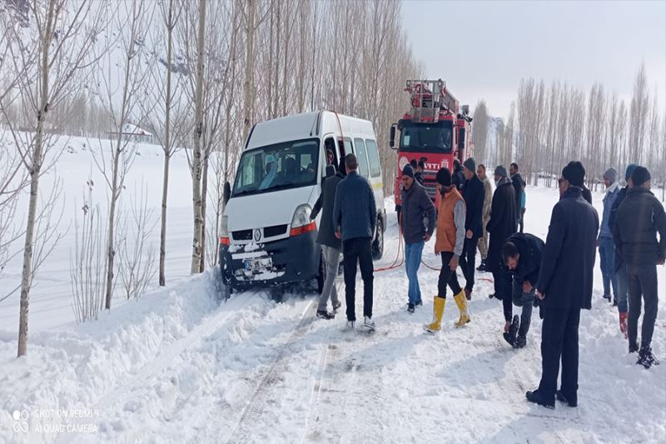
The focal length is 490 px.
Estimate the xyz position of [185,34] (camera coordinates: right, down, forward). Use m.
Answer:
(-3.04, -3.85, 10.02)

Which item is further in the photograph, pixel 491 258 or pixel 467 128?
pixel 467 128

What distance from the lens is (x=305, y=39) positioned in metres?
17.2

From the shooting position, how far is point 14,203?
5.36 meters

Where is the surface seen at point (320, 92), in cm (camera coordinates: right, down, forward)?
(-55, -554, 2078)

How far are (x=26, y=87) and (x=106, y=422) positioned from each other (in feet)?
10.5

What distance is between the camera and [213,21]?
1070 centimetres

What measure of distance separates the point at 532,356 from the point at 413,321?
1.57 meters

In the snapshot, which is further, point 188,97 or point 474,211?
point 188,97

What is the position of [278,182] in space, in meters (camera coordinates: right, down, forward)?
(-0.90, -0.66, 8.05)

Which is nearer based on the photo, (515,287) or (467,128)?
(515,287)

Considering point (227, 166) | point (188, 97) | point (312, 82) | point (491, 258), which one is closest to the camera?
point (491, 258)

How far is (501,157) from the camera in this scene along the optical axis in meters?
79.6

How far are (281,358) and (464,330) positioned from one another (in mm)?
2468

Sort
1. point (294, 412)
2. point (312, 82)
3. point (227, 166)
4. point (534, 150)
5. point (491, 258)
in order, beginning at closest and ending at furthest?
point (294, 412)
point (491, 258)
point (227, 166)
point (312, 82)
point (534, 150)

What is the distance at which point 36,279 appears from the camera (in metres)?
11.8

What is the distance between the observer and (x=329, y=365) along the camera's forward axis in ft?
16.6

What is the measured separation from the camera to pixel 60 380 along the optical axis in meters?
3.98

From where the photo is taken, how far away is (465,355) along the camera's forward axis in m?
5.41

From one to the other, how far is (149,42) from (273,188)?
319cm

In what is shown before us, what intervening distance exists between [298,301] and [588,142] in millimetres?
58325

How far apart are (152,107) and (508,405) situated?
7.53 metres

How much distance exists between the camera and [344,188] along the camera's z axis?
618 cm
